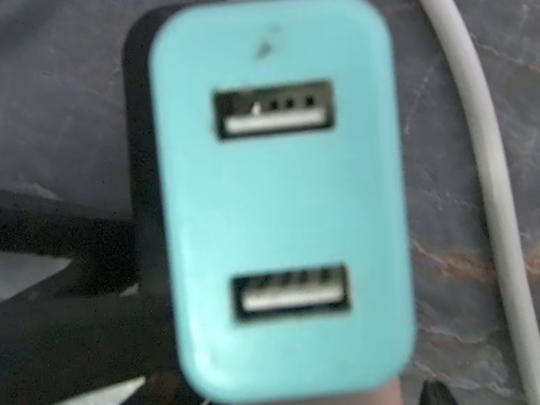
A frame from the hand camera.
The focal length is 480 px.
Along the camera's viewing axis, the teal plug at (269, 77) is fifty millimetres out.
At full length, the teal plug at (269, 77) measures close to thirty-nine millimetres.
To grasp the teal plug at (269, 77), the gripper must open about twenty-five millimetres.
